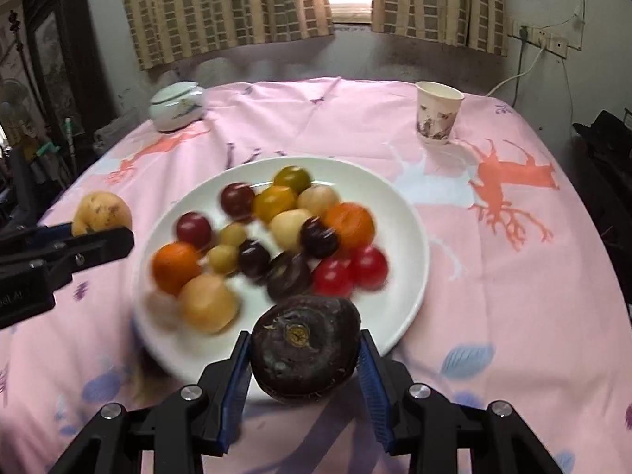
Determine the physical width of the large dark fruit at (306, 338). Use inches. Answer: 1.6 in
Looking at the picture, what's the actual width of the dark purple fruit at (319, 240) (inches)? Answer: 1.2 in
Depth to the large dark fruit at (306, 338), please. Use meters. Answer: 0.104 m
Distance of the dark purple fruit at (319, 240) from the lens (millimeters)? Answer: 210 mm
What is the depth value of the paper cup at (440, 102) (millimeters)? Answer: 306 mm
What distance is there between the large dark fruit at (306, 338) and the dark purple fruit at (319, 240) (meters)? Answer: 0.116 m
